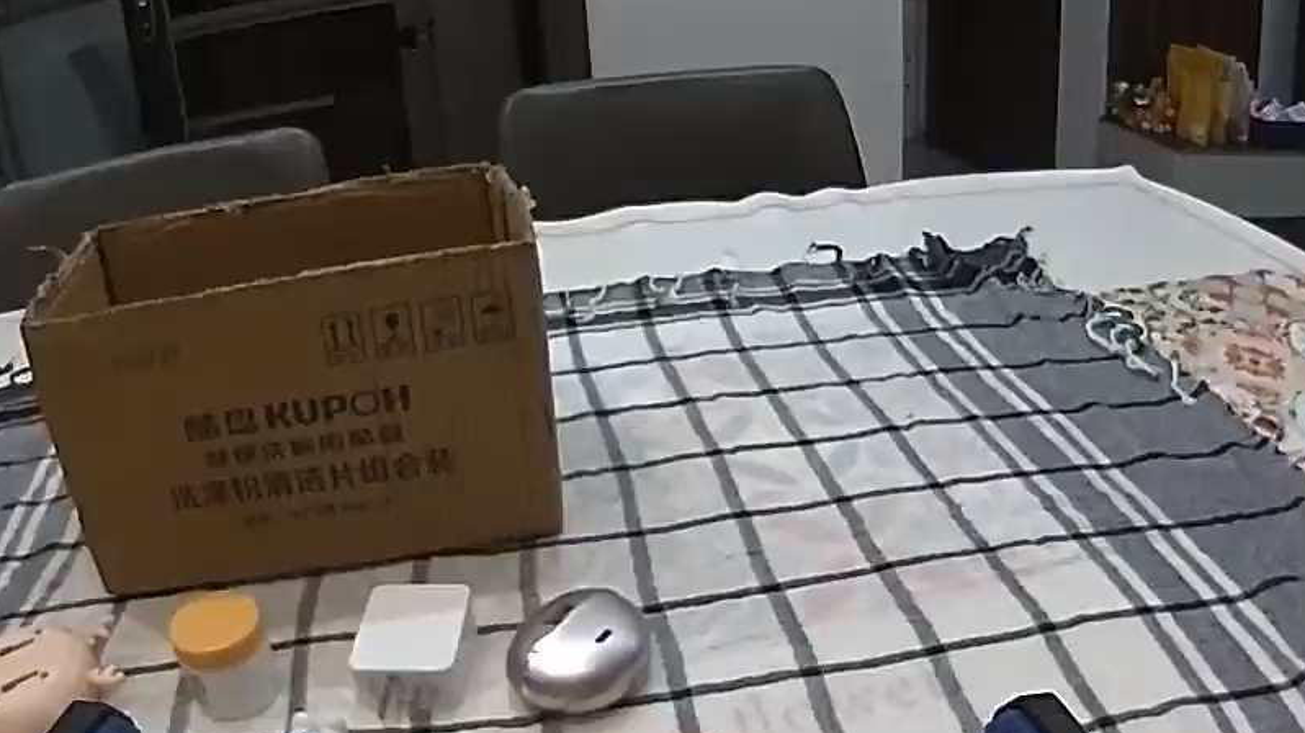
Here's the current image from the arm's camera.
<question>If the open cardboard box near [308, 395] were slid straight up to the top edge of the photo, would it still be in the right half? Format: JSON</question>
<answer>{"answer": "no"}</answer>
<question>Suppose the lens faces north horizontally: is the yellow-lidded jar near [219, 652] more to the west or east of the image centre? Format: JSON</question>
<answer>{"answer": "west"}</answer>
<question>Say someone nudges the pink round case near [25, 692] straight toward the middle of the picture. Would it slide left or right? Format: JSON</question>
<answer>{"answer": "right"}</answer>
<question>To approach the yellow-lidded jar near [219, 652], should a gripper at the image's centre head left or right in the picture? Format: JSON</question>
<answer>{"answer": "left"}</answer>
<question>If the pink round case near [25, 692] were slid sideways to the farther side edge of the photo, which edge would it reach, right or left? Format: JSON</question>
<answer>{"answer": "right"}</answer>
